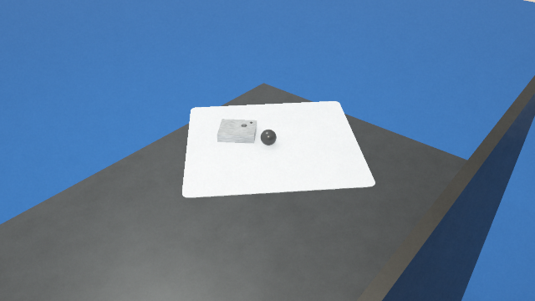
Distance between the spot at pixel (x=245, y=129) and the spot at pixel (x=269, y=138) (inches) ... 3.4 inches
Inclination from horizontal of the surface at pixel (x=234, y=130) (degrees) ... 0°
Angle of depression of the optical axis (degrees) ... 35°
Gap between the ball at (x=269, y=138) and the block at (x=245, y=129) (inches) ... 0.7 inches
